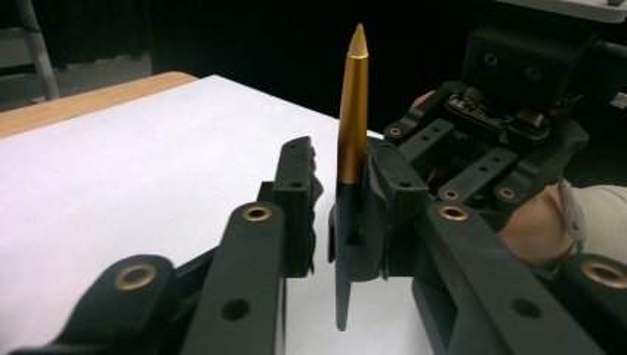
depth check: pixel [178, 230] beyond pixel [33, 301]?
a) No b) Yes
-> b) Yes
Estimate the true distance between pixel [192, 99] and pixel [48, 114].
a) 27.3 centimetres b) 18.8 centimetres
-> b) 18.8 centimetres
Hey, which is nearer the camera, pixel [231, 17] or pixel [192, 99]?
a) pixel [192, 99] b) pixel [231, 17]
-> a) pixel [192, 99]
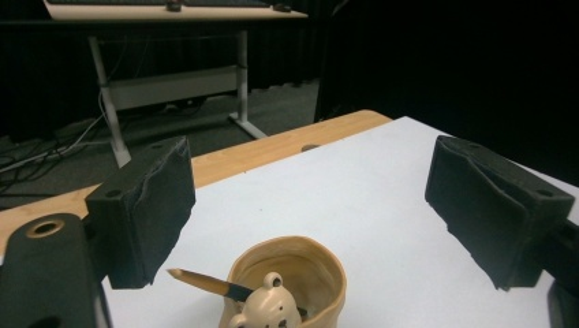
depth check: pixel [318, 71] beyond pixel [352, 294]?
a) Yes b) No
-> a) Yes
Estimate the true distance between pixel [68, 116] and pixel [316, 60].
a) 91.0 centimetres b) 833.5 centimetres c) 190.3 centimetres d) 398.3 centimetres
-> c) 190.3 centimetres
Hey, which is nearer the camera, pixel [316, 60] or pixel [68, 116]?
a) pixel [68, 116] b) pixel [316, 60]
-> a) pixel [68, 116]
